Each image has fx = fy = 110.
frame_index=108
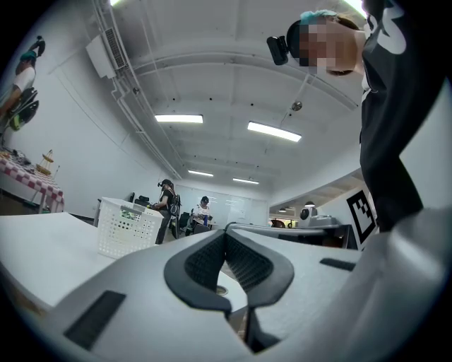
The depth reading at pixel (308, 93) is 5 feet.
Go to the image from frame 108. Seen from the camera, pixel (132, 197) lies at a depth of 10 feet.
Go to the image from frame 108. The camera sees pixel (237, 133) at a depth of 11 feet.
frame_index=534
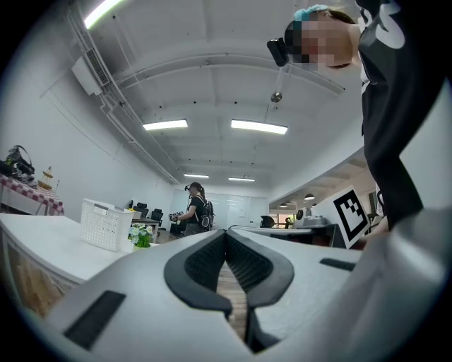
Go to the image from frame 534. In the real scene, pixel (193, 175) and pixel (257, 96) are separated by 14 feet, point to point.
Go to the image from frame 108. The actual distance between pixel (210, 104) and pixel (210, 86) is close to 2 feet.
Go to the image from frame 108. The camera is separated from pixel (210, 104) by 8 feet.
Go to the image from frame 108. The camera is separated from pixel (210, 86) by 6 feet.
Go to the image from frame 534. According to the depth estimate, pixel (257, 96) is 7 feet from the camera.
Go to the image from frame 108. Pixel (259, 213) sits 17 feet from the camera.
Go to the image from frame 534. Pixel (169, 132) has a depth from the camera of 11 feet.
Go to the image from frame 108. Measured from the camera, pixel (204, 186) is 18 feet away.
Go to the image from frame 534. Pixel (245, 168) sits 17 feet from the camera.
